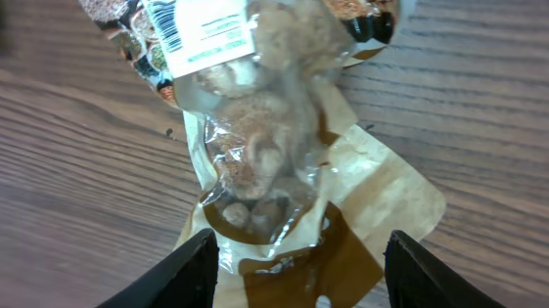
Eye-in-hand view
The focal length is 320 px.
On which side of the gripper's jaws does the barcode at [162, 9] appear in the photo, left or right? Left.
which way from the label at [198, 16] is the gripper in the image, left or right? Right.
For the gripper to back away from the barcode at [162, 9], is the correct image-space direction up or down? Down.
